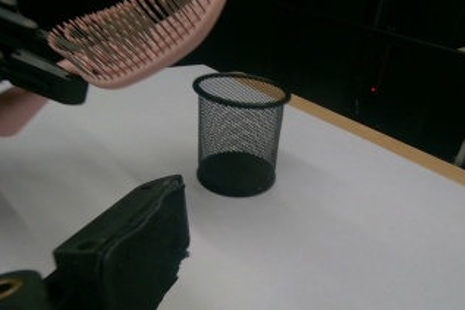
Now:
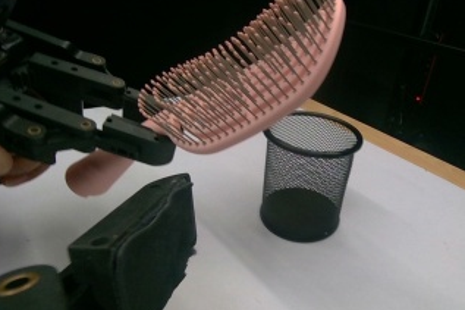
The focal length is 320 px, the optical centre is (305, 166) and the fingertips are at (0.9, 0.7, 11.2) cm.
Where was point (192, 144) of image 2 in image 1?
[101, 79]
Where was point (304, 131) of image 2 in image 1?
[235, 88]
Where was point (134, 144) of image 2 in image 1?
[44, 79]
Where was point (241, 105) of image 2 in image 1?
[147, 47]
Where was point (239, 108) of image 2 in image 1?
[145, 50]
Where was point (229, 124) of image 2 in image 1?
[135, 62]
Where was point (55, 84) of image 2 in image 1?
out of view
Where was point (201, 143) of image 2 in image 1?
[109, 78]
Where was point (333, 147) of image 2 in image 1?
[263, 100]
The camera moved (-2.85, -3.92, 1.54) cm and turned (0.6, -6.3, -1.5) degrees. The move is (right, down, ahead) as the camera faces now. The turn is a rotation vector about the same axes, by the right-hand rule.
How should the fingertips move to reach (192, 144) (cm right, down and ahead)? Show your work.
Match in image 1: (101, 79)
Lens distortion: small
Corrected for the turn = (101, 79) rotated by (-0.6, 6.3, 1.5) degrees = (150, 83)
Shift in y = 83 − 144 = -61 px
Pixels from centre = 83 − 166 = -83 px
Depth = (focal length × move down − pixels from centre × move ahead) / shift = (320 × (-3.92) − (-83) × 1.54) / (-61) = (-1254.4 − (-127.82)) / (-61) = -1126.58 / (-61) = 18.5 cm
Right of the camera = (x − centre x) × depth / focal length = (192 − 305) × 18.5 / 320 = -6.5 cm
Down from the camera = (y − centre y) × depth / focal length = (144 − 166) × 18.5 / 320 = -1.3 cm
From the fingertips = (right, down, depth) − fingertips = (-6.5, -1.3, 18.5) − (0.9, 0.7, 11.2) = (-7.4, -2.0, 7.3) cm
Between the fingers? no
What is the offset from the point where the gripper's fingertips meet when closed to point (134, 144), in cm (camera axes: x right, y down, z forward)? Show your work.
Match in image 1: (44, 79)
Lens distortion: small
Corrected for the turn = (44, 79) rotated by (-0.6, 6.3, 1.5) degrees = (101, 83)
Shift in y = 83 − 144 = -61 px
Pixels from centre = 83 − 166 = -83 px
Depth = (focal length × move down − pixels from centre × move ahead) / shift = (320 × (-3.92) − (-83) × 1.54) / (-61) = (-1254.4 − (-127.82)) / (-61) = -1126.58 / (-61) = 18.5 cm
Right of the camera = (x − centre x) × depth / focal length = (134 − 305) × 18.5 / 320 = -9.9 cm
Down from the camera = (y − centre y) × depth / focal length = (144 − 166) × 18.5 / 320 = -1.3 cm
From the fingertips = (right, down, depth) − fingertips = (-9.9, -1.3, 18.5) − (0.9, 0.7, 11.2) = (-10.8, -2.0, 7.3) cm
Between the fingers? no
